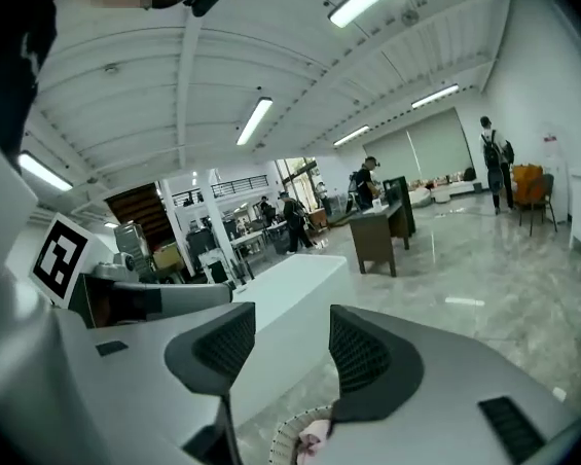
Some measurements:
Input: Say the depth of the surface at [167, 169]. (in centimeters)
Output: ~282.4 cm
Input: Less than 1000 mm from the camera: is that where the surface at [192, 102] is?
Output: no
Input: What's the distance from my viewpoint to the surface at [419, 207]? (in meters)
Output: ~3.886 m
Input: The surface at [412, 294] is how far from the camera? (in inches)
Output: ~48.5 in
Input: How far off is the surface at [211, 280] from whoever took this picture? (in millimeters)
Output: ~2882 mm
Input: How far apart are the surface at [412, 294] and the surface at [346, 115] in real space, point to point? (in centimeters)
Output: ~413.5 cm
